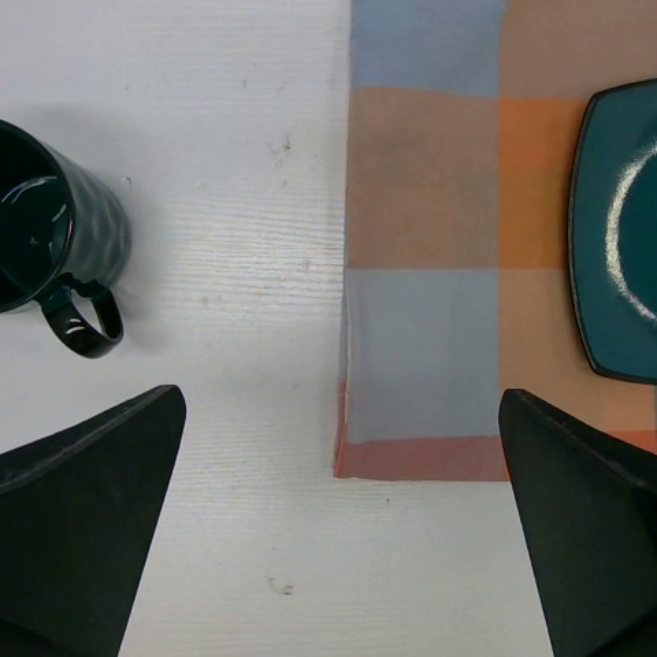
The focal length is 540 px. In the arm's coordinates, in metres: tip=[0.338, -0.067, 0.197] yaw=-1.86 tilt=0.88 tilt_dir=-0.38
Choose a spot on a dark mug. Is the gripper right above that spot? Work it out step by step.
Dark mug: at (28, 229)
Spot straight below the gripper: (322, 362)
Gap right in the picture: about -0.170 m
Gap up in the picture: about 0.078 m
Picture right, in the arm's axes = (cos(yaw), sin(yaw)) = (cos(-1.86), sin(-1.86)) = (-0.285, -0.958)
Picture up, in the arm's axes = (-sin(yaw), cos(yaw)) = (0.958, -0.285)
Move = gap right * picture right + gap up * picture up = -0.170 * (-0.285, -0.958) + 0.078 * (0.958, -0.285) = (0.123, 0.141) m
New position = tip + move = (0.338, -0.067) + (0.123, 0.141) = (0.461, 0.074) m
Length of the move = sqrt(0.123^2 + 0.141^2) = 0.187 m
Lined up (within 0.02 m)? 0.187 >= 0.02, so no
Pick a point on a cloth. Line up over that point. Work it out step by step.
Cloth: at (471, 89)
Spot straight below the gripper: (322, 362)
Gap right in the picture: about 0.091 m
Gap up in the picture: about 0.167 m
Picture right, in the arm's axes = (cos(yaw), sin(yaw)) = (cos(-1.86), sin(-1.86)) = (-0.285, -0.958)
Picture up, in the arm's axes = (-sin(yaw), cos(yaw)) = (0.958, -0.285)
Move = gap right * picture right + gap up * picture up = 0.091 * (-0.285, -0.958) + 0.167 * (0.958, -0.285) = (0.134, -0.135) m
New position = tip + move = (0.338, -0.067) + (0.134, -0.135) = (0.472, -0.202) m
Length of the move = sqrt(0.134^2 + (-0.135)^2) = 0.190 m
Lined up before the move (within 0.02 m)? 0.190 >= 0.02, so no
